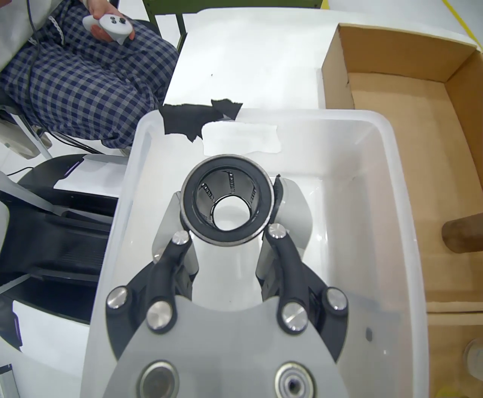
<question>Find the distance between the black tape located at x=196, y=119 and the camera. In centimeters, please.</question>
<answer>14 centimetres</answer>
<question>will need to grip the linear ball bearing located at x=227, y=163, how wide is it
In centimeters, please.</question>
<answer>5 centimetres</answer>
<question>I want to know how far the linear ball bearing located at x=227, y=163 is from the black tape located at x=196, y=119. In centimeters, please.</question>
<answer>6 centimetres</answer>
